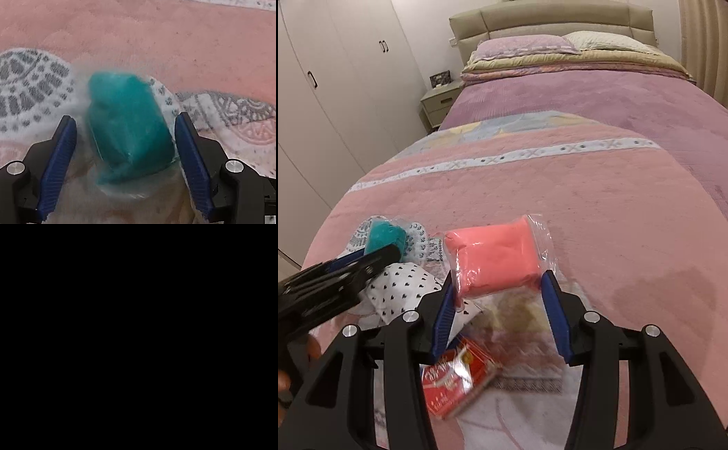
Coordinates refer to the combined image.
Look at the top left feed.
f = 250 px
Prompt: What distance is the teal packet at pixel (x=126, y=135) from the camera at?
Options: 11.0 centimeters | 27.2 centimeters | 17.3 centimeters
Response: 11.0 centimeters

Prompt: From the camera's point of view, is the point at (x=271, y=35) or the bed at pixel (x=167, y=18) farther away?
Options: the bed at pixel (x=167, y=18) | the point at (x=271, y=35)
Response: the point at (x=271, y=35)

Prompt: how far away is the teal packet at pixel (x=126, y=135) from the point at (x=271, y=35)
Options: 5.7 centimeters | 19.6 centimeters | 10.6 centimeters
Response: 19.6 centimeters

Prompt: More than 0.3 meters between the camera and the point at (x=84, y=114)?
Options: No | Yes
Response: No

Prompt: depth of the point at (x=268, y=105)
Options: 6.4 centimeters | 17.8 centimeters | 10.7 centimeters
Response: 17.8 centimeters

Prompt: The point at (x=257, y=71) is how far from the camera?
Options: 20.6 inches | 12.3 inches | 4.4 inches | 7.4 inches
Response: 7.4 inches

